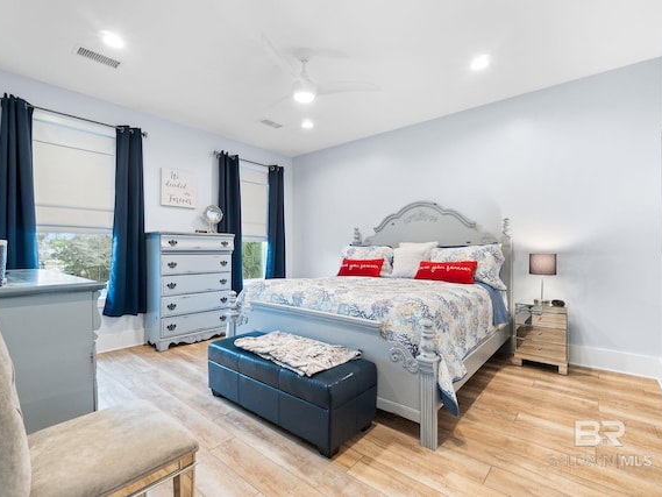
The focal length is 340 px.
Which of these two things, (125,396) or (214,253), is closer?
(125,396)

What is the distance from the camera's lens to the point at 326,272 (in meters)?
5.50

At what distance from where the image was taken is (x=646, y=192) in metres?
3.09

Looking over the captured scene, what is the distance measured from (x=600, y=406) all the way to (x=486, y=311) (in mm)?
969

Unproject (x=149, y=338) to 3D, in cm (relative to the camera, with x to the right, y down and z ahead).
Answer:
(-216, 106, 390)

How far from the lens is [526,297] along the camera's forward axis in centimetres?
366

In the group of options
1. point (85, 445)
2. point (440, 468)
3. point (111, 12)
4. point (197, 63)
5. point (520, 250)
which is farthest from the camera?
point (520, 250)

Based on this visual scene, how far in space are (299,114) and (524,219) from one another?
284cm

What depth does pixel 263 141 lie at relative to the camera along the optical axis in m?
5.09

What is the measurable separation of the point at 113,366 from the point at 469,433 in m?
3.15

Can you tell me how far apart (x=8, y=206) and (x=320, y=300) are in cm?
301

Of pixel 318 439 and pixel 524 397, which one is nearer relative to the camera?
pixel 318 439

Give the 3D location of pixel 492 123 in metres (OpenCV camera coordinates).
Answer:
(1.84, -1.42, 3.90)

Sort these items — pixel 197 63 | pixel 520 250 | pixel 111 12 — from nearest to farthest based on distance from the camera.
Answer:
1. pixel 111 12
2. pixel 197 63
3. pixel 520 250

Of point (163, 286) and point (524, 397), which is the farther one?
point (163, 286)

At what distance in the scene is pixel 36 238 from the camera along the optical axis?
316 centimetres

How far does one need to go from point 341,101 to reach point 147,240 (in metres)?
2.80

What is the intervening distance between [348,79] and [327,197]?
2.37 metres

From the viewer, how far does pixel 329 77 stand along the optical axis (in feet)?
10.5

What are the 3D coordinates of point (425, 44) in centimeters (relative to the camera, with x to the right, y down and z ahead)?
(75, -164, 274)

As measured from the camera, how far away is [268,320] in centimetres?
287

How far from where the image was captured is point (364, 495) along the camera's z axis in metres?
1.58

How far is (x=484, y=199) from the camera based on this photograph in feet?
13.0
